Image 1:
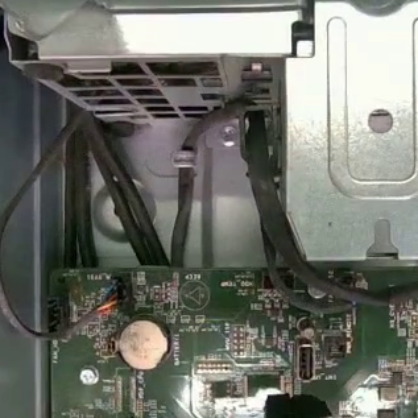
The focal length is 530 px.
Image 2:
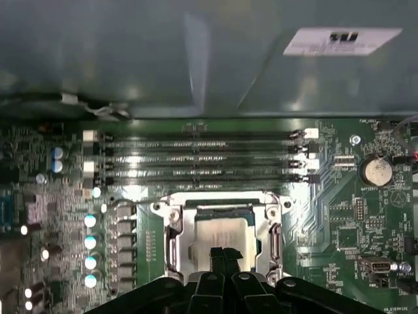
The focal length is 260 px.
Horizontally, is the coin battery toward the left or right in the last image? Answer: right
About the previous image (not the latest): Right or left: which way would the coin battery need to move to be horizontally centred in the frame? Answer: right
